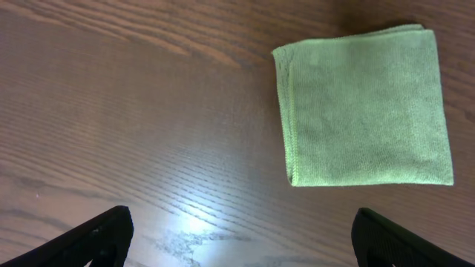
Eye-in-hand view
- How far away is the yellow-green cloth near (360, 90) from the hand's fingertips? Tell me briefly.
- About 20.3 centimeters from the yellow-green cloth.
